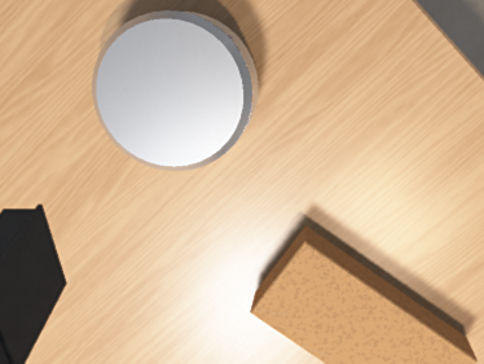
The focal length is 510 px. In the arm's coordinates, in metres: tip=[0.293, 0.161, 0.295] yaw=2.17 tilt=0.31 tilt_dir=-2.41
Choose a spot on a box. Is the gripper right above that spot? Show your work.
Box: at (351, 311)
Where the gripper would land: (316, 90)
Offset right in the image: about 0.019 m
Offset up in the image: about -0.125 m
Image right, in the arm's axes = (cos(yaw), sin(yaw)) = (cos(2.17), sin(2.17)) = (-0.564, 0.826)
Image up, in the arm's axes = (-sin(yaw), cos(yaw)) = (-0.826, -0.564)
Move = offset right * image right + offset up * image up = 0.019 * (-0.564, 0.826) + (-0.125) * (-0.826, -0.564) = (0.093, 0.086) m
Goal = tip + move = (0.293, 0.161) + (0.093, 0.086) = (0.386, 0.247) m
Length of the move = sqrt(0.093^2 + 0.086^2) = 0.127 m
Lined up (within 0.02 m)? 0.127 >= 0.02, so no
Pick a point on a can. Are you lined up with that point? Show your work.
Can: at (175, 90)
Where the gripper would land: (316, 90)
Offset right in the image: about -0.072 m
Offset up in the image: about 0.006 m
Image right, in the arm's axes = (cos(yaw), sin(yaw)) = (cos(2.17), sin(2.17)) = (-0.564, 0.826)
Image up, in the arm's axes = (-sin(yaw), cos(yaw)) = (-0.826, -0.564)
Move = offset right * image right + offset up * image up = -0.072 * (-0.564, 0.826) + 0.006 * (-0.826, -0.564) = (0.036, -0.063) m
Goal = tip + move = (0.293, 0.161) + (0.036, -0.063) = (0.329, 0.098) m
Length of the move = sqrt(0.036^2 + (-0.063)^2) = 0.073 m
Lined up (within 0.02 m)? 0.073 >= 0.02, so no
